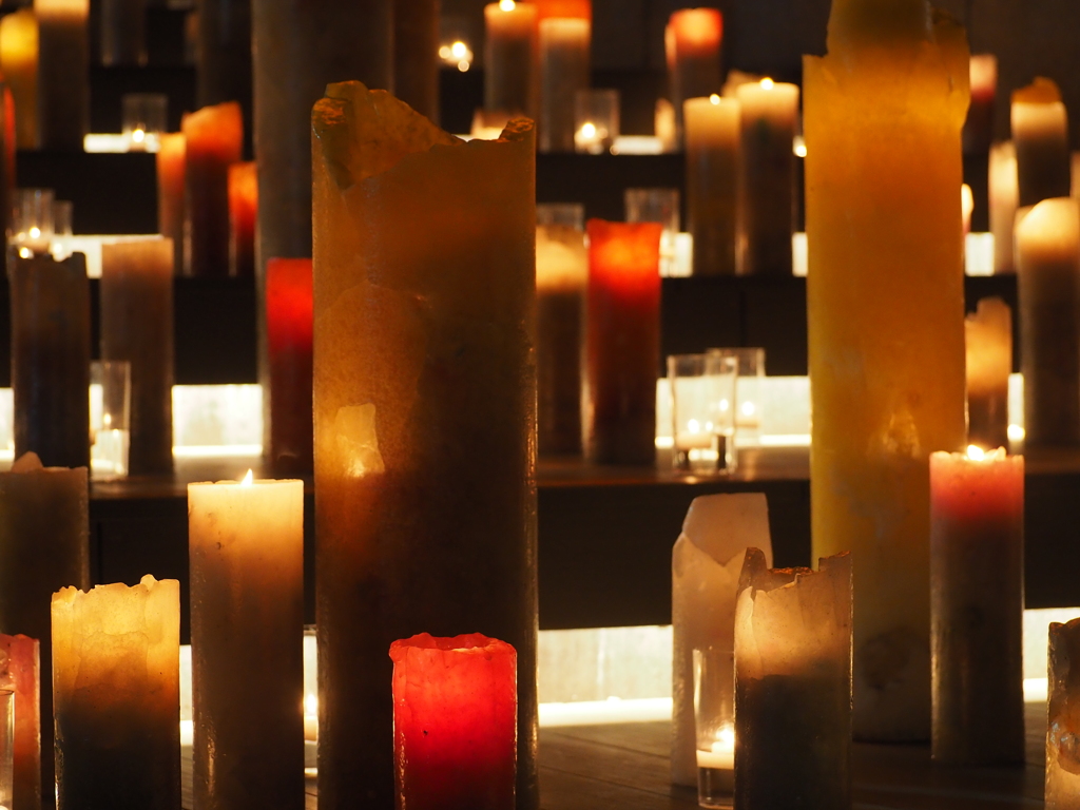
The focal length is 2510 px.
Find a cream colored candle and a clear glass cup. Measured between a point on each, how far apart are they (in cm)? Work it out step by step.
Cream colored candle: at (712, 180), depth ≈ 285.4 cm
Clear glass cup: at (702, 411), depth ≈ 243.0 cm
Offset across the image ≈ 26.4 cm
Depth offset = 285.4 - 243.0 = 42.4 cm
Distance = √(offset across the image² + depth offset²) = √(26.4² + 42.4²) = 49.9 cm
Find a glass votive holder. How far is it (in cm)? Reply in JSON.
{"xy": [109, 418], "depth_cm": 242.4}
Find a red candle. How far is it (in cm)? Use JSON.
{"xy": [621, 341], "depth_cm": 239.3}
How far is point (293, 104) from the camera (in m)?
2.522
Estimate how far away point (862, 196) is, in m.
2.013
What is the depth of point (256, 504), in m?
1.775
